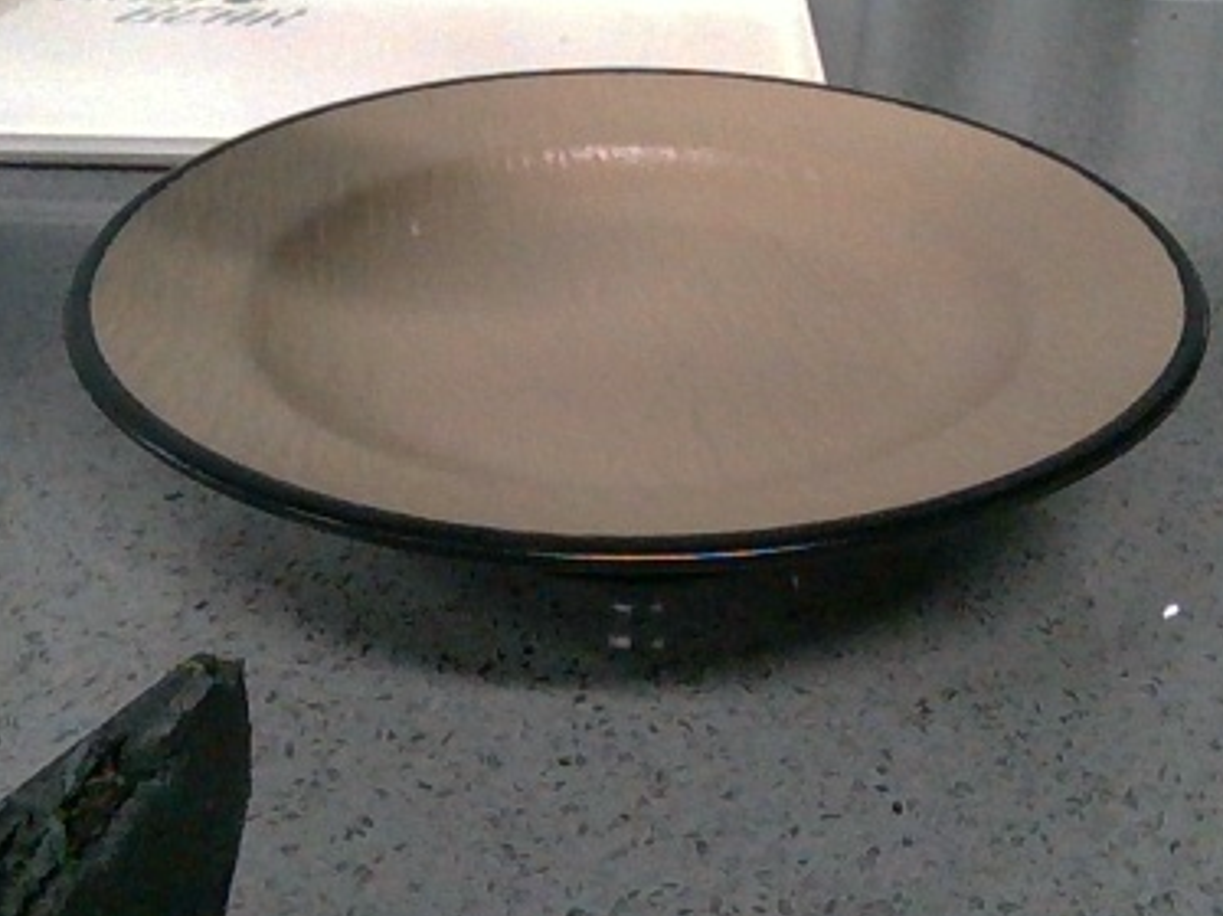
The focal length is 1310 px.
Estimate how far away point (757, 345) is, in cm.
29.2
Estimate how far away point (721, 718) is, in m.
0.218
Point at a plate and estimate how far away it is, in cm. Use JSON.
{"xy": [642, 312], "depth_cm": 30.3}
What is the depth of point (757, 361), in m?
0.285
